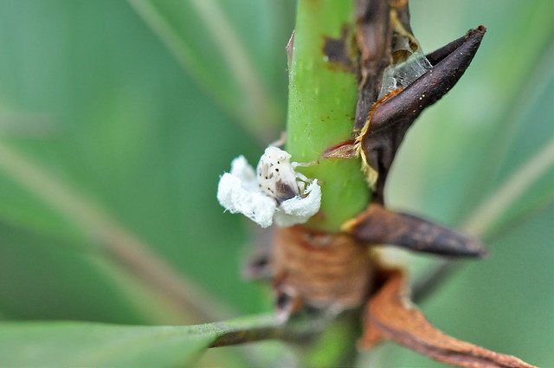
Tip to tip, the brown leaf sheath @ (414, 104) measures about 11mm.
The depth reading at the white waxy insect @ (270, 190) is 72mm.
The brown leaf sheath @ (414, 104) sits 67mm from the camera.
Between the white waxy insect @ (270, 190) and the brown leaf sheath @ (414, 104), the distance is 11mm.
